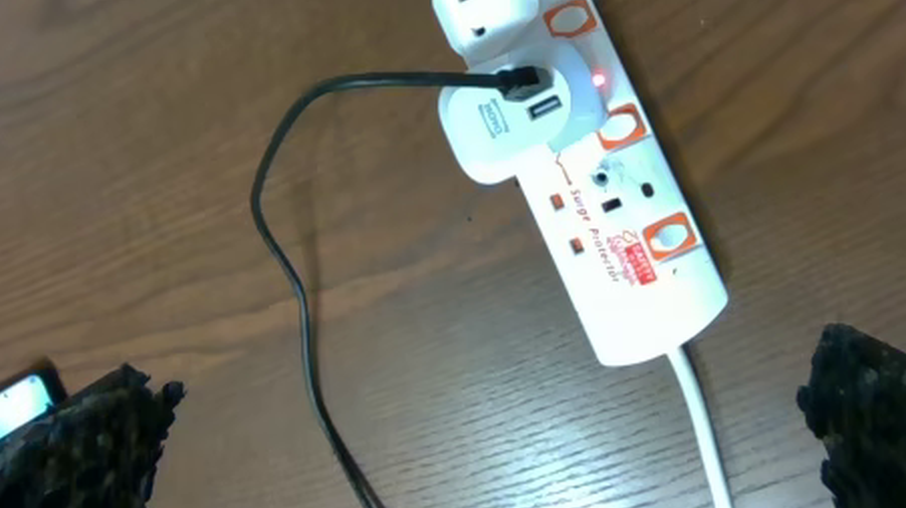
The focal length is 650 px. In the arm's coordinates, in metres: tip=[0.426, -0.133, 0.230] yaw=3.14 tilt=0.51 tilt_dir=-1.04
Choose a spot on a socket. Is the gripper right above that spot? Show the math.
Socket: at (623, 237)
Where the gripper would land: (585, 243)
Gap right in the image ≈ 0.017 m
Gap up in the image ≈ 0.003 m
Image right, in the arm's axes = (cos(yaw), sin(yaw)) = (cos(3.14), sin(3.14)) = (-1.000, 0.002)
Image up, in the arm's axes = (-sin(yaw), cos(yaw)) = (-0.002, -1.000)
Move = gap right · image right + gap up · image up = 0.017 · (-1.000, 0.002) + 0.003 · (-0.002, -1.000) = (-0.017, -0.003) m
Goal = tip + move = (0.426, -0.133) + (-0.017, -0.003) = (0.409, -0.136) m
Length of the move = √((-0.017)² + (-0.003)²) = 0.017 m
Lined up (within 0.02 m)? 0.017 < 0.02, so yes
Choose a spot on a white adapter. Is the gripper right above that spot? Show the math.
White adapter: at (503, 131)
Where the gripper would land: (585, 243)
Gap right in the image ≈ -0.031 m
Gap up in the image ≈ 0.050 m
Image right, in the arm's axes = (cos(yaw), sin(yaw)) = (cos(3.14), sin(3.14)) = (-1.000, 0.002)
Image up, in the arm's axes = (-sin(yaw), cos(yaw)) = (-0.002, -1.000)
Move = gap right · image right + gap up · image up = -0.031 · (-1.000, 0.002) + 0.050 · (-0.002, -1.000) = (0.031, -0.050) m
Goal = tip + move = (0.426, -0.133) + (0.031, -0.050) = (0.457, -0.183) m
Length of the move = √(0.031² + (-0.050)²) = 0.059 m
Lined up (within 0.02 m)? 0.059 ≥ 0.02, so no
